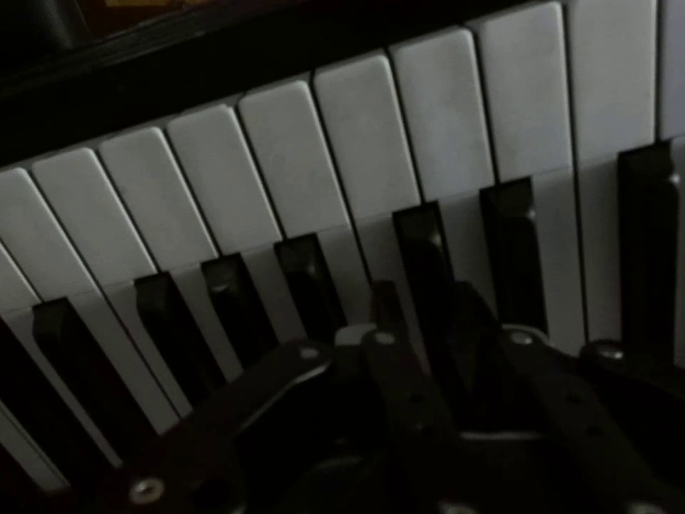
- Which of point (407,45) and point (681,361) is at the greater distance from the camera?
- Point (681,361)
- Say the depth of point (73,271). Give it in mm.
- Approximately 180 mm
- quick check: point (399,83) or point (486,289) closer to cam?
- Point (399,83)
- the camera and point (132,235) more than 200 mm apart? Reply YES or NO.
- NO
- Camera-to-point (85,125) range in mm?
- Approximately 173 mm
- Could you tell me how far apart point (132,235) and point (407,45) really are in mm?
- Approximately 106 mm
- Estimate how far point (399,83) lies from point (85,125) in the physical scene. Give it in mm.
- Approximately 105 mm
